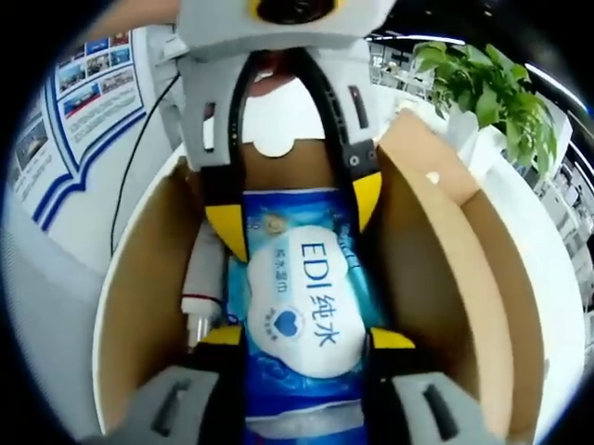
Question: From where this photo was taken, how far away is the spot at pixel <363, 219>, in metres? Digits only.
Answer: 0.125

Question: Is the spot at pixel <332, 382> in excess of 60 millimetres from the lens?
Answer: yes

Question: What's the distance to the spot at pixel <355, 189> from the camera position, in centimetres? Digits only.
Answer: 10.9

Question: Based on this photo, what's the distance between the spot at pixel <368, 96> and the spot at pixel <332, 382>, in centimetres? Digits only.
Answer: 15.8

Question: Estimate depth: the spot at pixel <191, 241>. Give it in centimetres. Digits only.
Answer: 14.2

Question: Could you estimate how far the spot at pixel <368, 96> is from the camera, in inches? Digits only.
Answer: 3.2

